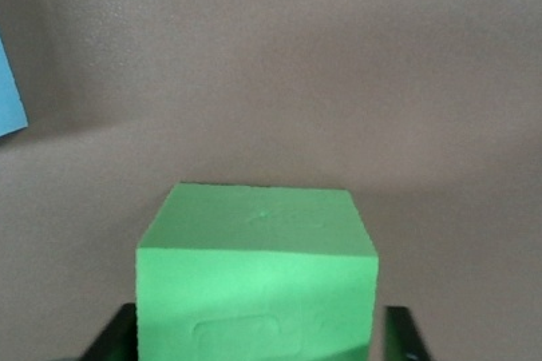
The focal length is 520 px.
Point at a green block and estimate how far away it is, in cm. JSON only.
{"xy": [256, 286], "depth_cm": 12.7}
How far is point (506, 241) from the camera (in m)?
0.19
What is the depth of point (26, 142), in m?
0.18
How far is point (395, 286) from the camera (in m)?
0.20
